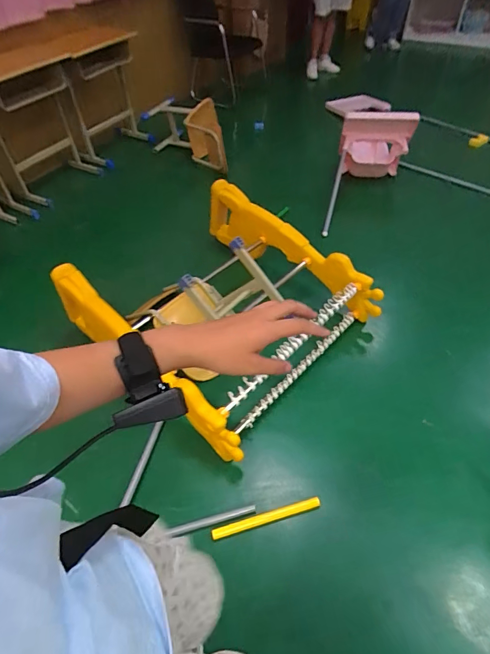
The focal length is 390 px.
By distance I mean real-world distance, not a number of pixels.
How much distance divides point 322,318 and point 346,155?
5.243 feet

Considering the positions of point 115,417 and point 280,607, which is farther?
point 280,607

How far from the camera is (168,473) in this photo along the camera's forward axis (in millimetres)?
1368

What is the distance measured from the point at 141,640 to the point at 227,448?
1.038m

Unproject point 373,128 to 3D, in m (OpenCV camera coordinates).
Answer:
(0.821, -1.263, 2.494)

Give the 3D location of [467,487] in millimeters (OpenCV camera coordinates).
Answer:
(766, 552, 1346)

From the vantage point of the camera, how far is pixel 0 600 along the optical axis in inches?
7.34

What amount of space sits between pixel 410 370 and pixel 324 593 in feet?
3.940

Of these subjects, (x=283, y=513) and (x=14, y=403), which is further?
(x=283, y=513)

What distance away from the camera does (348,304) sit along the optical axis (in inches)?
70.26

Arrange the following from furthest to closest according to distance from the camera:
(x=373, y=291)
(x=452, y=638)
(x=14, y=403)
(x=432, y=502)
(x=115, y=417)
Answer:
(x=373, y=291) → (x=432, y=502) → (x=452, y=638) → (x=115, y=417) → (x=14, y=403)

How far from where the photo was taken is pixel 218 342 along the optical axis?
1.293 ft

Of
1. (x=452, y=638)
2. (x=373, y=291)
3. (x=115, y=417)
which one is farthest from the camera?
(x=373, y=291)

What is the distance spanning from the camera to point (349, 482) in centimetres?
136.4

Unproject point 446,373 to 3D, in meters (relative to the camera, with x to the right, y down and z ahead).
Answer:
(1.064, 0.245, 2.059)

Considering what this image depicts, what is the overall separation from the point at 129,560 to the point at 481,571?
1.226 m

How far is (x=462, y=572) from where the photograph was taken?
115.6 cm

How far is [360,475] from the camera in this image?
1394 mm

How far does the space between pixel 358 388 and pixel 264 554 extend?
799 mm

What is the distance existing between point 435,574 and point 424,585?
50mm

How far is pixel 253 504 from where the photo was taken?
51.66 inches

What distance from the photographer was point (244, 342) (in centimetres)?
40.0

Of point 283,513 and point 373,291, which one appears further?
point 373,291
